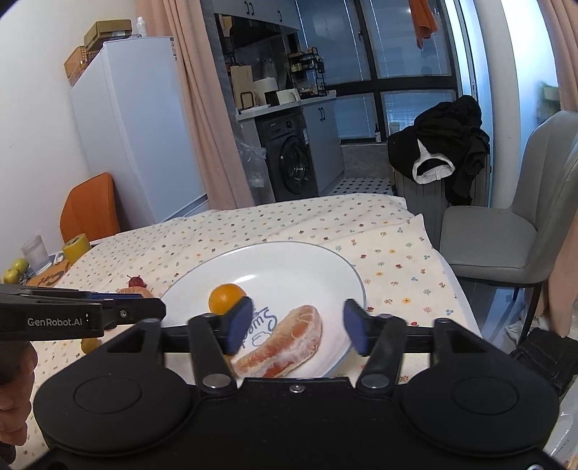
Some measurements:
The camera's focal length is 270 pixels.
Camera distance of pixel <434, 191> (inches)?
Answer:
approx. 39.9 inches
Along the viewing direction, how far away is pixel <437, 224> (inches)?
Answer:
approx. 42.8 inches
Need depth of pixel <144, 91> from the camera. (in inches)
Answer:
approx. 35.1 inches
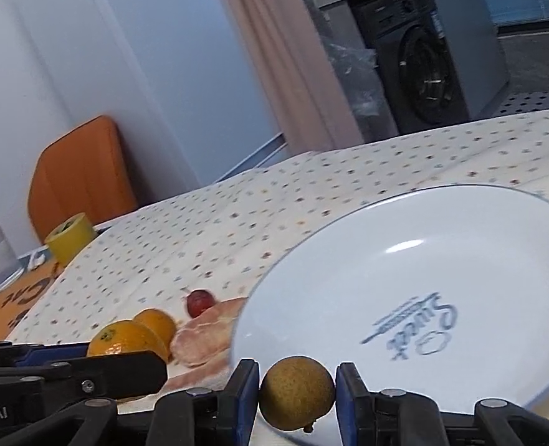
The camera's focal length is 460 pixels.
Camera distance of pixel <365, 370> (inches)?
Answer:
approx. 9.6 inches
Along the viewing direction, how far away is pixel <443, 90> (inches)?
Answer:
approx. 75.5 inches
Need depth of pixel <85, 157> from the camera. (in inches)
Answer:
approx. 51.7 inches
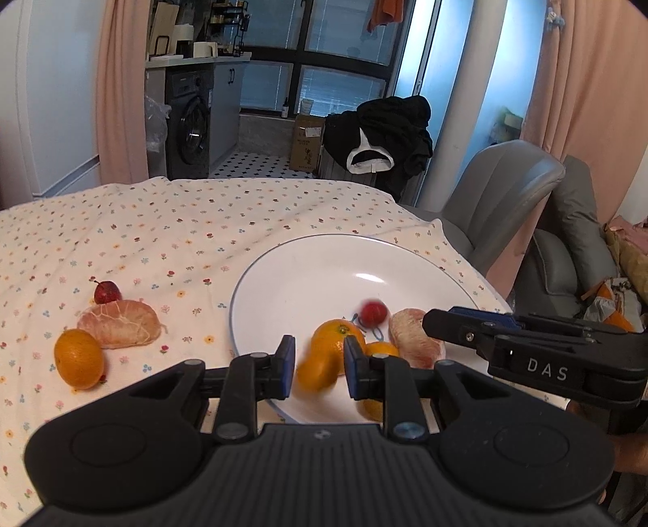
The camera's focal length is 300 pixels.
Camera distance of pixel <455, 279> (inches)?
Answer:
approx. 13.1 inches
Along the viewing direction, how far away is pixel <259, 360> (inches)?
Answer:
approx. 4.1 inches
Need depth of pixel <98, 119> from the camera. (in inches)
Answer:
approx. 29.5 inches
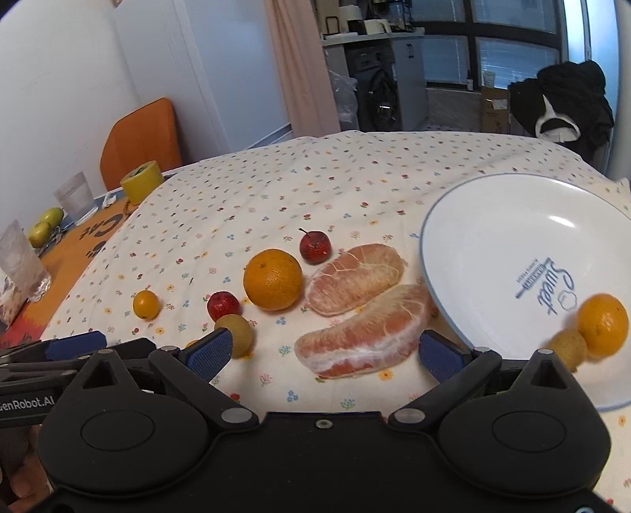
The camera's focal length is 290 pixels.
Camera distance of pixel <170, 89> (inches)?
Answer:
approx. 33.3 inches
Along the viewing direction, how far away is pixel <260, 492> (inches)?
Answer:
approx. 1.4 inches
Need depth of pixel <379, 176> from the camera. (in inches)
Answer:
approx. 12.5 inches
